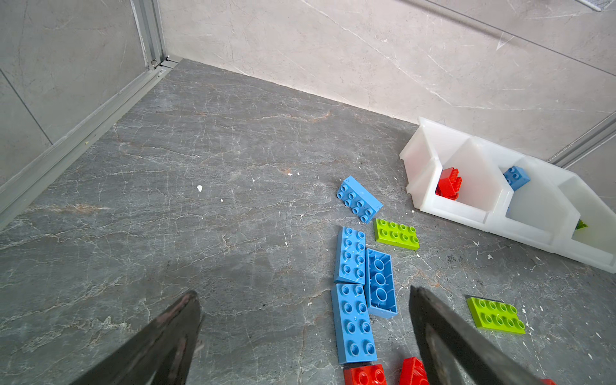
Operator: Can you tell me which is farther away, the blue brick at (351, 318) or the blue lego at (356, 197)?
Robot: The blue lego.
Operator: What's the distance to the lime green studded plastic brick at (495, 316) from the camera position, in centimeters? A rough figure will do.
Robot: 27 centimeters.
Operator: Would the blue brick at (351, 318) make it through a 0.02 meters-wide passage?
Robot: No.
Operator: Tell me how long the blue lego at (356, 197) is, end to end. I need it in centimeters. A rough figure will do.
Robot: 6 centimeters.
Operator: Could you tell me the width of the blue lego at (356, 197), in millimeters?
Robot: 35 millimeters.
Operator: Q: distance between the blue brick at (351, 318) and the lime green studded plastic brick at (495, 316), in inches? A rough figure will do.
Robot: 8 inches.
